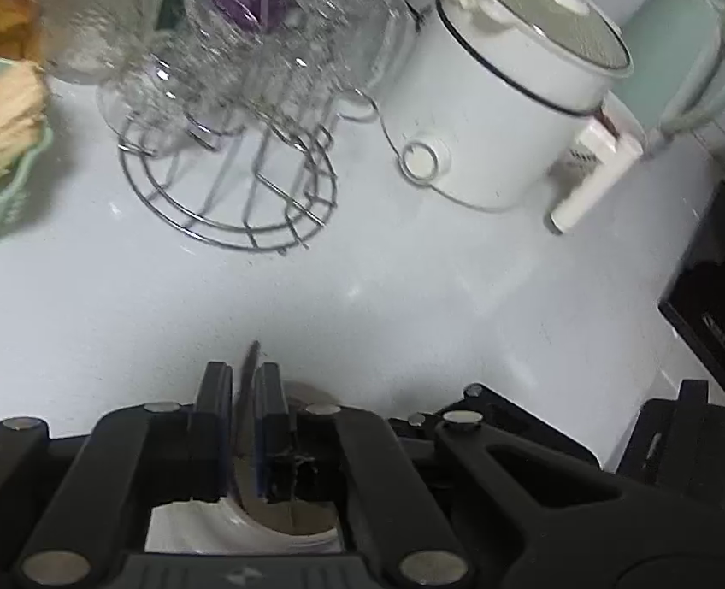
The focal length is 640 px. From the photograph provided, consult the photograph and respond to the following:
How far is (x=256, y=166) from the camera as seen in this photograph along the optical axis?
48.1 centimetres

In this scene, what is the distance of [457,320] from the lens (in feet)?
1.606

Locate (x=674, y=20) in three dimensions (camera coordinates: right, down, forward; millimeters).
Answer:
(408, -326, 687)

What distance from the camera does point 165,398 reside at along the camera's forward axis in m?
0.352

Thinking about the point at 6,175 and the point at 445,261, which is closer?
the point at 6,175

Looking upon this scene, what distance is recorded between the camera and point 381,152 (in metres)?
0.567

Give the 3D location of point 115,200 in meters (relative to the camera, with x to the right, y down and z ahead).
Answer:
(-0.168, -0.063, 0.412)

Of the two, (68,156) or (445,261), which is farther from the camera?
(445,261)

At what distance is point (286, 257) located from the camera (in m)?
0.450

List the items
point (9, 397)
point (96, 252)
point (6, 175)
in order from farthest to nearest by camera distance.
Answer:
point (96, 252), point (6, 175), point (9, 397)

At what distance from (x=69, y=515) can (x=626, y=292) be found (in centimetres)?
62.8

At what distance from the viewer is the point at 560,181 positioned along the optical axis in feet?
2.176

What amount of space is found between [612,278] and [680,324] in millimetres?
96

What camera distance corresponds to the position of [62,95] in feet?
1.460

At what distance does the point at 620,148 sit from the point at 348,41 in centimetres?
25.0

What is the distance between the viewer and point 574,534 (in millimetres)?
70

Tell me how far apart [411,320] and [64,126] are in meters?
0.295

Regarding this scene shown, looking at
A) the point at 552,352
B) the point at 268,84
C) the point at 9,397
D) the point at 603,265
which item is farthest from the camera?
the point at 603,265

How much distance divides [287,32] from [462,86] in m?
0.150

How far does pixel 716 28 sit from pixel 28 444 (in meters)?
0.833

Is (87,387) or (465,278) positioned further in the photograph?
(465,278)

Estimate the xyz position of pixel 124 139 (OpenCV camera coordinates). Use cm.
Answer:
(-17.4, -11.3, 43.9)

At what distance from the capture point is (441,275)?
509 mm
